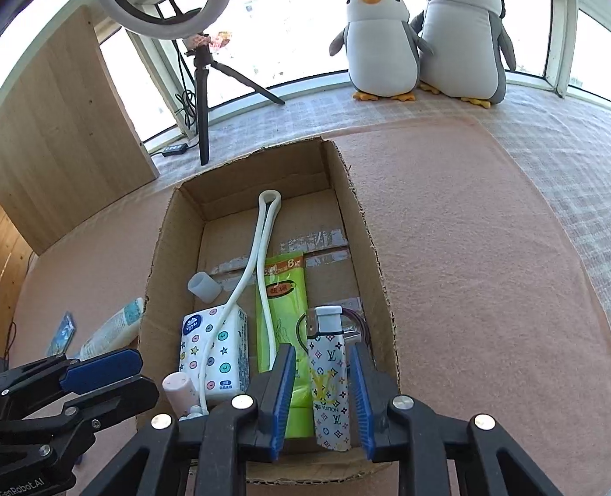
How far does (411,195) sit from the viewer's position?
0.26m

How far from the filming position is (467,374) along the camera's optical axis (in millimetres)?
152

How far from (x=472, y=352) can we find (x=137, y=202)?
0.51 meters

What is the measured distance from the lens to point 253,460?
0.06 meters

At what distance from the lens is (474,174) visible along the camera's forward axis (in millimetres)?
259

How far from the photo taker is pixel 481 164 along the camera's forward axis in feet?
0.87

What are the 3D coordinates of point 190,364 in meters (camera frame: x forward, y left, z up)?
(0.170, 0.085, -0.081)

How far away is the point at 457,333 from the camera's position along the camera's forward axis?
0.562 ft

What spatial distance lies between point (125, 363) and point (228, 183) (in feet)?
0.66

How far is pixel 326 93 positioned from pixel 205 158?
0.26 meters

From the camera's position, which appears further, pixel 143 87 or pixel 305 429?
pixel 143 87

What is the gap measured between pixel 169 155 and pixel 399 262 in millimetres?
482

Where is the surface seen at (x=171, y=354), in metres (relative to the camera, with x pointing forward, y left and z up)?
(0.188, 0.111, -0.083)

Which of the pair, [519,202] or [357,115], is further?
[357,115]

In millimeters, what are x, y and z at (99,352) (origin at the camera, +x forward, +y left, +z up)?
(215, 229, -103)

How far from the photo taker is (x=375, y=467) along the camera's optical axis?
3.67 inches

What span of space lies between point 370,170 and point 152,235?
294 millimetres

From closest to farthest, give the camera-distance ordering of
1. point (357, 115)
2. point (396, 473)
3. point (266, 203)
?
point (396, 473), point (266, 203), point (357, 115)

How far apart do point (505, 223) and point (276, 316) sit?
23.3 centimetres

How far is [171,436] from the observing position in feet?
0.18

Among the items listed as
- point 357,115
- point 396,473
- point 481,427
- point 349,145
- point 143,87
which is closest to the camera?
point 481,427

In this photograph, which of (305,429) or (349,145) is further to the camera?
(349,145)

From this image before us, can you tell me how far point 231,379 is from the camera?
15.7 centimetres
